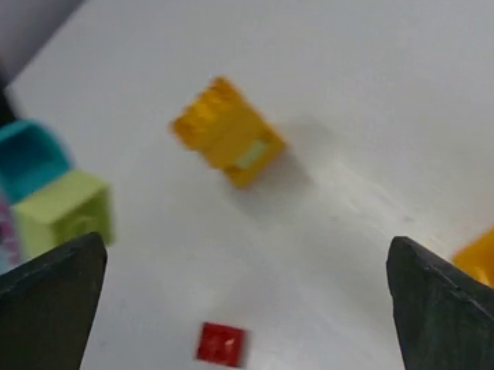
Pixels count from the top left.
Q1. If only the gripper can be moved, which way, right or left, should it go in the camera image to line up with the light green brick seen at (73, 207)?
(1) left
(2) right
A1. 1

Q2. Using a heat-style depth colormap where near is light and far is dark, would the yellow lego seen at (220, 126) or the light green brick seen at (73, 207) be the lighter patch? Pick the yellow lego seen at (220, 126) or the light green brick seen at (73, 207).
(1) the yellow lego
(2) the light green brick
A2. 2

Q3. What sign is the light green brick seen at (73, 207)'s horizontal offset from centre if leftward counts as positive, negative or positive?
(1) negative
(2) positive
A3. 2

